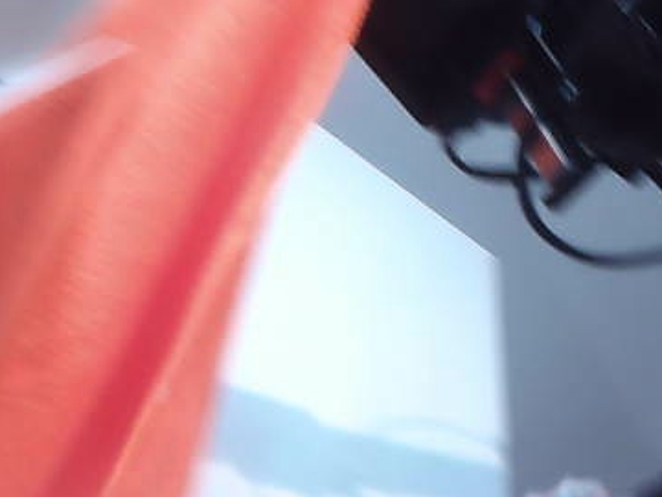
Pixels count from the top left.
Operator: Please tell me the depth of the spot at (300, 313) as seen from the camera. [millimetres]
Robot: about 725 millimetres
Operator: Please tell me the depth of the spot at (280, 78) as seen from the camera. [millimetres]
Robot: about 270 millimetres
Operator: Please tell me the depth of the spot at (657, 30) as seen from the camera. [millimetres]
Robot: about 321 millimetres
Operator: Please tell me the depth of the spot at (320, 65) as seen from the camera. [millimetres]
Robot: about 269 millimetres
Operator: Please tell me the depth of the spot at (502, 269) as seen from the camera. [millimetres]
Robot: about 1186 millimetres
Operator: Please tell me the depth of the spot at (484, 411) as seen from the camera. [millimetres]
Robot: about 805 millimetres
